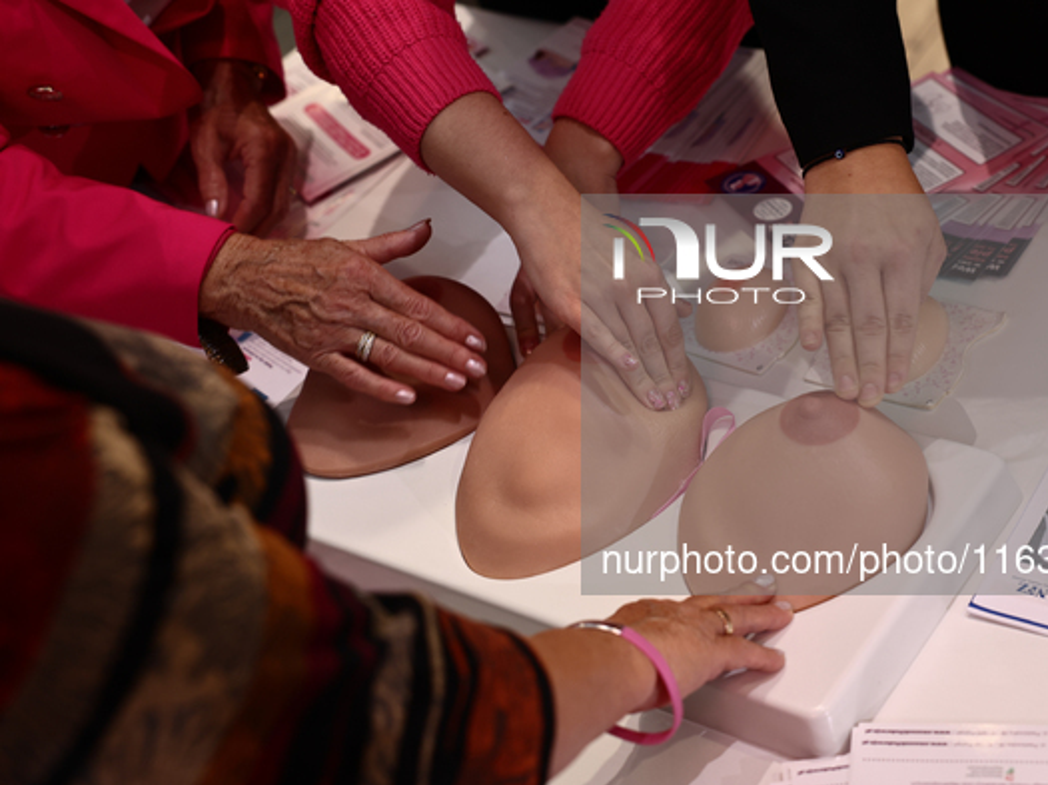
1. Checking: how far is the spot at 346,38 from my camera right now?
896 mm.
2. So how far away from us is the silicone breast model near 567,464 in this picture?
802 mm.
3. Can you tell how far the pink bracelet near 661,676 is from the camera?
664 mm.
